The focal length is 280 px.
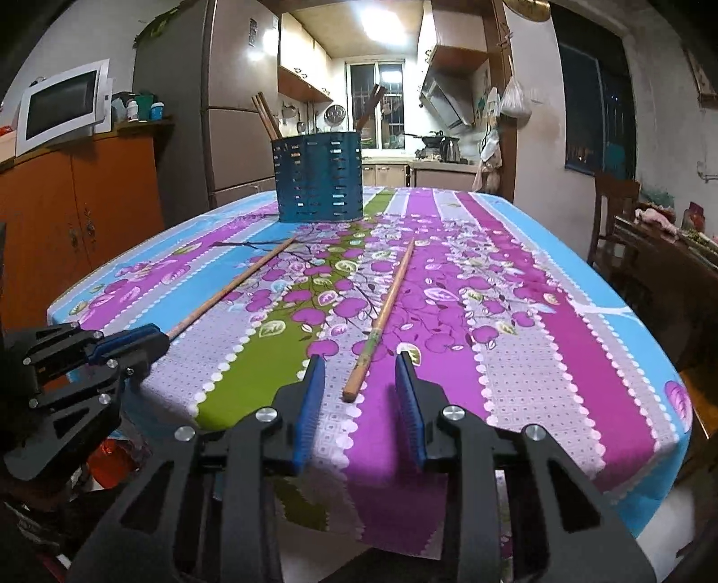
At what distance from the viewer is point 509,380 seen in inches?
5.05

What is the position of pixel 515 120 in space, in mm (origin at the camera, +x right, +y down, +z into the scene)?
(861, -980, 1115)

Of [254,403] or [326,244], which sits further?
[326,244]

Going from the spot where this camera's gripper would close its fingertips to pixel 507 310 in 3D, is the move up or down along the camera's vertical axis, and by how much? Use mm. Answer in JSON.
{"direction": "up", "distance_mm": 26}

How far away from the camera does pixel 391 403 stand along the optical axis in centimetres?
12.4

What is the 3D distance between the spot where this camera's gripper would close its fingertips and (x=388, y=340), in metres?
0.041

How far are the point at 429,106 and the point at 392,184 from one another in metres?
1.183

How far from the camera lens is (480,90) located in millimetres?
1534

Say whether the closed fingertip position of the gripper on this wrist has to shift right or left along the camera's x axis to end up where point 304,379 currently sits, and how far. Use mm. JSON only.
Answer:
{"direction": "left", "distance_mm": 22}

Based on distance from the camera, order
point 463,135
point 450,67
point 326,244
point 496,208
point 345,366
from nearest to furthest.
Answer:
1. point 345,366
2. point 326,244
3. point 496,208
4. point 450,67
5. point 463,135

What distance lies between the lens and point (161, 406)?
12.1 cm

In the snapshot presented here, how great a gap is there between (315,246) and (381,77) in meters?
3.824

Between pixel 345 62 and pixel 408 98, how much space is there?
3.335 ft

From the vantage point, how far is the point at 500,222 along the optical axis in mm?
416

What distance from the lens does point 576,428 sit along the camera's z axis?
92 millimetres

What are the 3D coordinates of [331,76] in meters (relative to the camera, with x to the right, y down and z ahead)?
(-0.383, -2.901, 2.753)

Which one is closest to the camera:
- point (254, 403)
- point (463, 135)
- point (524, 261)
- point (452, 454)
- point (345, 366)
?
point (452, 454)

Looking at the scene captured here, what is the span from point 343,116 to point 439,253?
11.877 feet

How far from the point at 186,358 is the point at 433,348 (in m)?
0.157

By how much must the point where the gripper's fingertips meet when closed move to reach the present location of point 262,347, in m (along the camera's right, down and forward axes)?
(-0.063, -0.005, 0.033)

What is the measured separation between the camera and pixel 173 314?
7.76 inches

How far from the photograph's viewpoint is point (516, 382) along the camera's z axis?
12.6cm

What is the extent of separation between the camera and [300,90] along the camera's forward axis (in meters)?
2.273

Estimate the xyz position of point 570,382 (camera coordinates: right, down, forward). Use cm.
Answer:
(12.1, 5.0, 11.8)

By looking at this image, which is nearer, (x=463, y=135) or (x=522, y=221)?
(x=522, y=221)

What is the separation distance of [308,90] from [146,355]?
125.34 inches

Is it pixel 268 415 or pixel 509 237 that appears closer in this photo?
pixel 268 415
